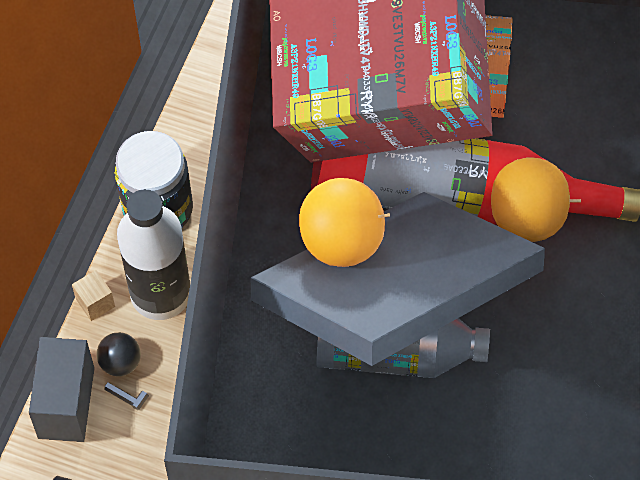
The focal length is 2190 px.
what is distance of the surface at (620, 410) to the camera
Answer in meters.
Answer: Depth: 1.96 m.
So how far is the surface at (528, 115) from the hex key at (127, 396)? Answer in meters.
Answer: Looks like 0.47 m.
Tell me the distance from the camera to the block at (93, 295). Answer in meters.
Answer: Close to 1.98 m.
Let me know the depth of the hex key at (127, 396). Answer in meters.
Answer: It's about 1.96 m away.
